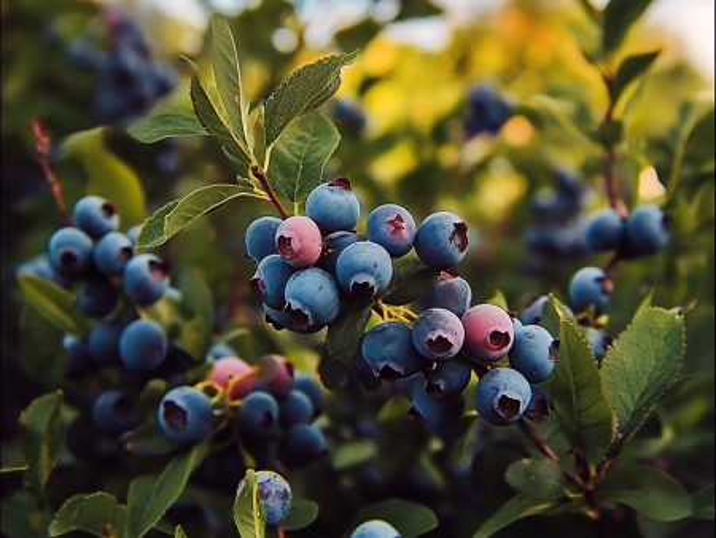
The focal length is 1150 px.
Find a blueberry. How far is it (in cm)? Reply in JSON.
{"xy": [392, 350], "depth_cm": 25.7}
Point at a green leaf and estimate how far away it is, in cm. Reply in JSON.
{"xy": [642, 368], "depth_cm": 27.0}
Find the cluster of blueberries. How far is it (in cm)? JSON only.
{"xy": [341, 255], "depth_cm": 25.6}
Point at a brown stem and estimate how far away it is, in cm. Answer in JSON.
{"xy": [46, 169], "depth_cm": 34.7}
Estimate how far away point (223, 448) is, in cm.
31.7
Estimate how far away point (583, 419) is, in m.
0.27
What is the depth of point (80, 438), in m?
0.36
